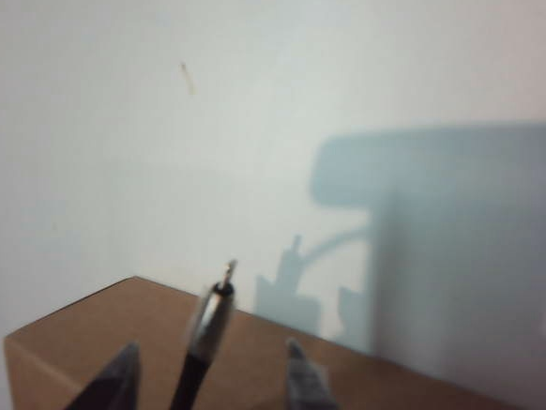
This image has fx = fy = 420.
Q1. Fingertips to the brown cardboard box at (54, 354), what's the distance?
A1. Roughly 3.5 in.

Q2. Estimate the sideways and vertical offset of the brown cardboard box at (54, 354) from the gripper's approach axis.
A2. 2.5 in left; 1.9 in down.

